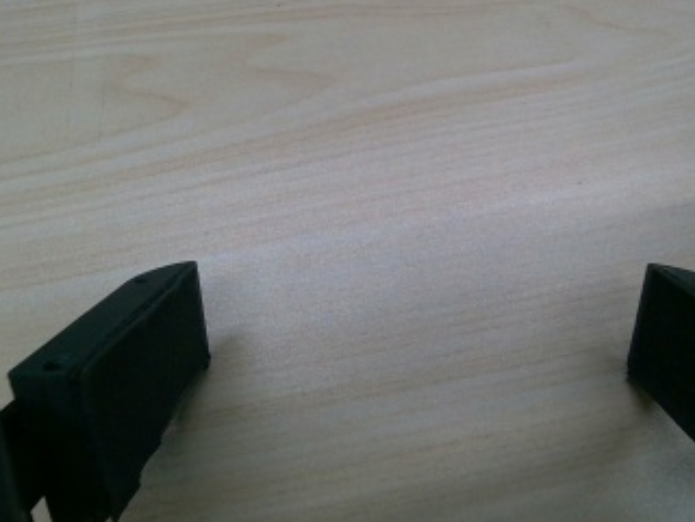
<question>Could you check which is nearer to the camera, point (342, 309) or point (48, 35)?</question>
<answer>point (342, 309)</answer>
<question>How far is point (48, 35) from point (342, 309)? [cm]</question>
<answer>12.6</answer>
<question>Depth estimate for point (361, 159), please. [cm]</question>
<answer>12.0</answer>
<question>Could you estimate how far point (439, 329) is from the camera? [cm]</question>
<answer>9.9</answer>
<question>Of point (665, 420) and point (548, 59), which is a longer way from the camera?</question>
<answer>point (548, 59)</answer>
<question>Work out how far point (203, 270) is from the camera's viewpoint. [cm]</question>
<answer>10.9</answer>
